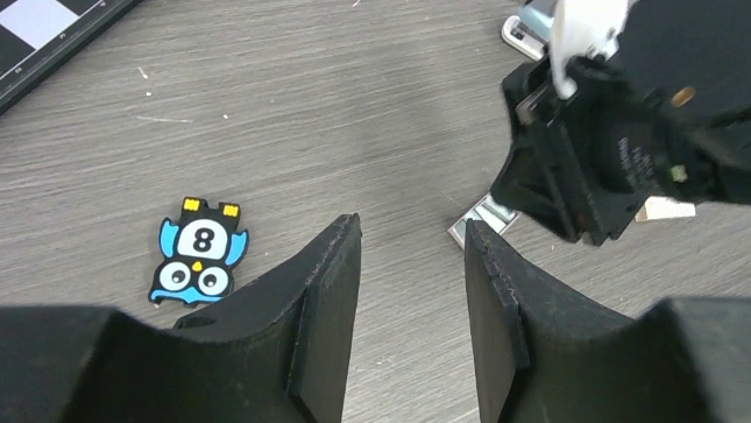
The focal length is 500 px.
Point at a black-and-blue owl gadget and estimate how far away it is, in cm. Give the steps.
Pixel: (202, 240)
Edge pixels: (160, 247), (239, 261)
Size in pixels = sqrt((239 - 160)**2 + (261 - 247)**2) = 80 px
Actual size ~ 4.9 cm
Depth = focal length * actual size / size in pixels = 500 * 4.9 / 80 = 30.6 cm
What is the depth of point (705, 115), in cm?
12.6
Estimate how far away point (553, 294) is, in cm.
8.6
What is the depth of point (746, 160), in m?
0.14
